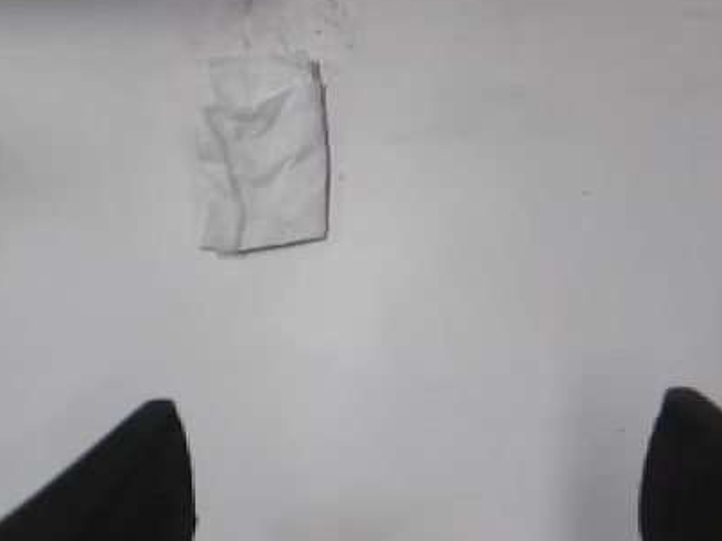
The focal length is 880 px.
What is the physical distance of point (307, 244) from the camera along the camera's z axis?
1.028 feet

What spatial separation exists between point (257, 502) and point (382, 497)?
0.04 m

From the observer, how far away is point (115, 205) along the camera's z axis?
1.091 ft

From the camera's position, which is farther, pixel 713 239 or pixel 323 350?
pixel 323 350

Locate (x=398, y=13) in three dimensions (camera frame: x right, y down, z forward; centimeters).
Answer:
(1.4, -9.2, 31.5)

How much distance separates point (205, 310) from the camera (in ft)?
1.05

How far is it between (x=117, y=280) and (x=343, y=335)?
0.286ft

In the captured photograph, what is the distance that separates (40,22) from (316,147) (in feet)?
0.40

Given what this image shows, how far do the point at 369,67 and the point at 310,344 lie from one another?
0.331ft

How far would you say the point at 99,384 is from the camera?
32.6 cm

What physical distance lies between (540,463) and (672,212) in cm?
9.4

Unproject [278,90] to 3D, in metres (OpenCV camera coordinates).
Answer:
(-0.029, -0.064, 0.315)

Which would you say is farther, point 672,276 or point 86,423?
point 86,423

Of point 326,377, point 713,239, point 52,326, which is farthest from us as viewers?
point 52,326

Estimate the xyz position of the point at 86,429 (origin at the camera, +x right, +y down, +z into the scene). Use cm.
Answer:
(-9.8, 5.7, 32.5)

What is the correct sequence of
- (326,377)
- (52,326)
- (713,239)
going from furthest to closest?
1. (52,326)
2. (326,377)
3. (713,239)

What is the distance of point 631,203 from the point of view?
0.29m

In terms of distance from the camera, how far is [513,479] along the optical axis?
0.29m

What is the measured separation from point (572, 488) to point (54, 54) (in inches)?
9.73

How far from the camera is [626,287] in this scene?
0.935 feet

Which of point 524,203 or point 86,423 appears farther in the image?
point 86,423

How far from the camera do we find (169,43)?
33.5 centimetres

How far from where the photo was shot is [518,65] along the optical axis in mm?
303
